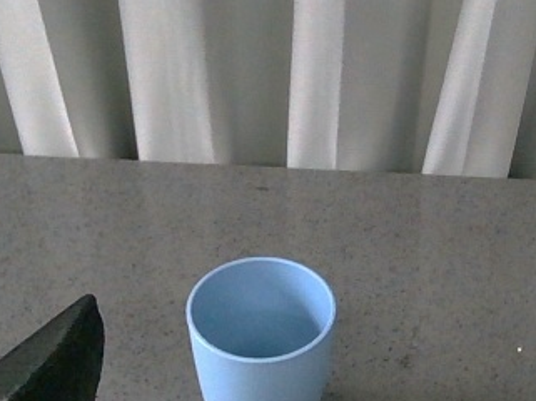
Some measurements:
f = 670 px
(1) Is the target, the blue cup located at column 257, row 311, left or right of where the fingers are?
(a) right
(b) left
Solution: b
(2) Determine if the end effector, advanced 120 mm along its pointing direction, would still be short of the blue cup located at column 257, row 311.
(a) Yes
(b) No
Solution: a
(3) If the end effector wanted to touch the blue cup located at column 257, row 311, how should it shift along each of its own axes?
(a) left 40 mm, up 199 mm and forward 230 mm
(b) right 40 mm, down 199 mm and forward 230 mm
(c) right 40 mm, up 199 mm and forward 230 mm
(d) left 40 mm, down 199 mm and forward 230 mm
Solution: d
